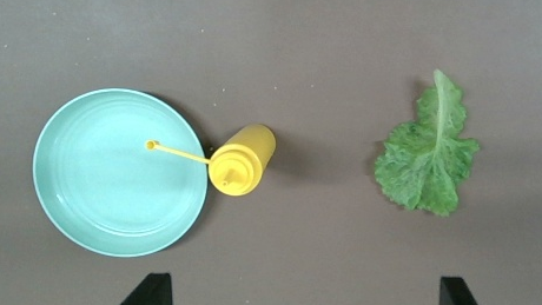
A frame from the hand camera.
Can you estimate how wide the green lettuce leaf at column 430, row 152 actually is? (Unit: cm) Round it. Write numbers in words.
Ten centimetres
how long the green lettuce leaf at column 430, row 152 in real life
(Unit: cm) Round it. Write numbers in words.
Fifteen centimetres
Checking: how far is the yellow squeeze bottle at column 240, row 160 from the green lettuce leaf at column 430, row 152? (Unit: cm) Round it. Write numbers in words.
Twenty-three centimetres
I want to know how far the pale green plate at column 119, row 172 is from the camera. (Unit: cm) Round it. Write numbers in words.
Fifty-four centimetres
